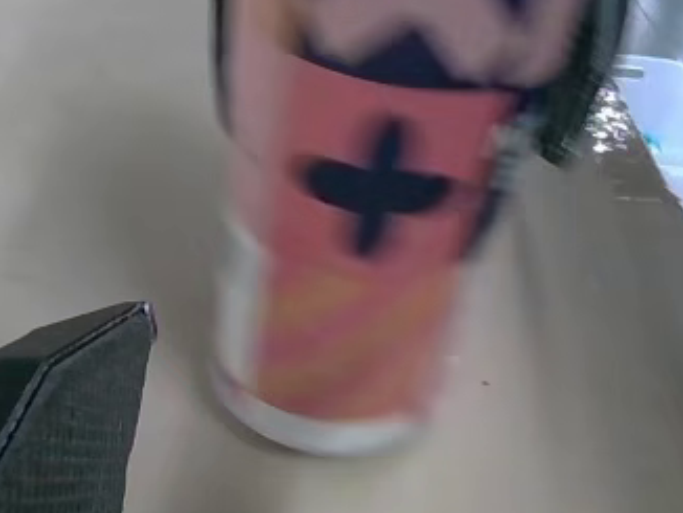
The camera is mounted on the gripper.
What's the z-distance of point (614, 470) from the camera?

Approximately 7.7 inches

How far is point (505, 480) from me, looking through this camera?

Approximately 7.5 inches

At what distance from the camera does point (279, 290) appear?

Approximately 6.5 inches

